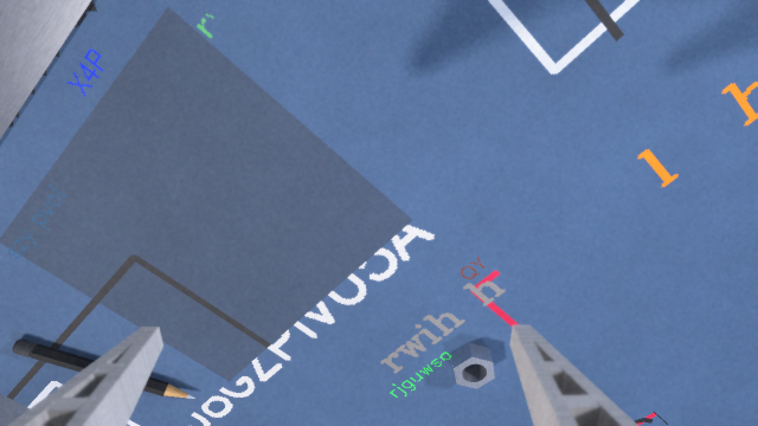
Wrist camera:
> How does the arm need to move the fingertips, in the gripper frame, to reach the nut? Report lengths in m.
0.060 m right, 0.106 m down and 0.100 m forward
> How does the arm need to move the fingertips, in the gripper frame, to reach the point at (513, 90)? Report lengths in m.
0.062 m right, 0.038 m up and 0.097 m forward
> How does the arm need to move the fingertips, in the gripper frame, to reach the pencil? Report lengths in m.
0.136 m left, 0.096 m down and 0.096 m forward
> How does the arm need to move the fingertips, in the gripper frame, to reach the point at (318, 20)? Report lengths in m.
0.011 m left, 0.063 m up and 0.096 m forward
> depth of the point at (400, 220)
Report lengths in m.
Around 0.219 m
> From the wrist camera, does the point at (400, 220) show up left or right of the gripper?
Right
